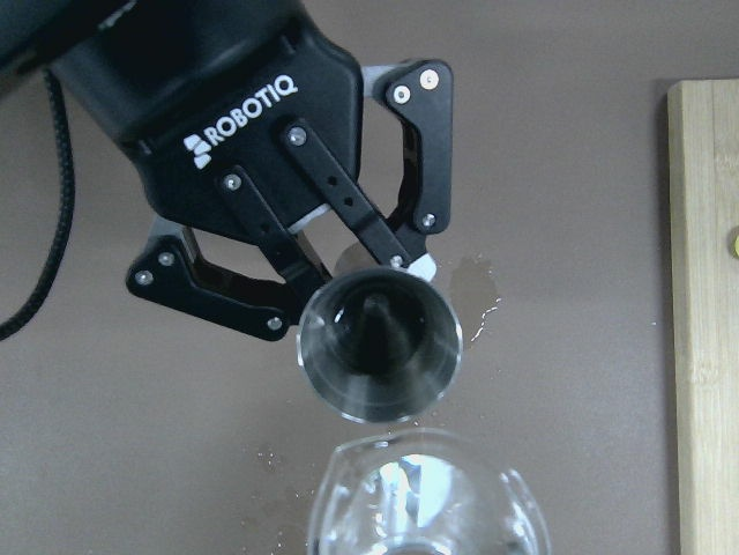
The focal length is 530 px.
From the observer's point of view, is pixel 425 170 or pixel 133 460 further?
pixel 133 460

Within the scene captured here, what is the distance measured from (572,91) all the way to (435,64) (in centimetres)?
21.1

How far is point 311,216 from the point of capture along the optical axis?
0.192m

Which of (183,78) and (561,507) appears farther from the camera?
(561,507)

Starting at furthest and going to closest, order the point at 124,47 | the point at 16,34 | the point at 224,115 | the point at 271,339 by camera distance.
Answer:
1. the point at 271,339
2. the point at 224,115
3. the point at 124,47
4. the point at 16,34

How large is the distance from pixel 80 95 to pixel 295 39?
0.068 metres

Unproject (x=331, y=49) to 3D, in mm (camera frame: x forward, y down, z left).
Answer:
(177, -75, 13)

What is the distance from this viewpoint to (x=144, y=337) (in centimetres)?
35.4

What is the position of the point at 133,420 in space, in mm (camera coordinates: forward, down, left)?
(354, 96, 158)

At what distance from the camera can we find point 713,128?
33.4cm

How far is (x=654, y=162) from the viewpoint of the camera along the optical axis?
0.353 m

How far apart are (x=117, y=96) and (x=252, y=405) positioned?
0.791 feet

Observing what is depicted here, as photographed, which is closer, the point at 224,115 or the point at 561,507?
the point at 224,115

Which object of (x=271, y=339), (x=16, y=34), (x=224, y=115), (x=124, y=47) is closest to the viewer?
(x=16, y=34)

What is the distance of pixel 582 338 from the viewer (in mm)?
354

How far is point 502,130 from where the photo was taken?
1.157 ft

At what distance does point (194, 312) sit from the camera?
0.197 meters

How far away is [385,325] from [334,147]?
0.212ft

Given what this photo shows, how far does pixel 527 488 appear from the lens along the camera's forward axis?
0.355 meters

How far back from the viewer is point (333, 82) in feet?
0.586

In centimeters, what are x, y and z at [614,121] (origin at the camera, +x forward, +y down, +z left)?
(35.2, -10.1, -16.1)

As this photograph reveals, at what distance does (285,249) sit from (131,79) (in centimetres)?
7.2

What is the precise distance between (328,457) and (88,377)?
16.8cm
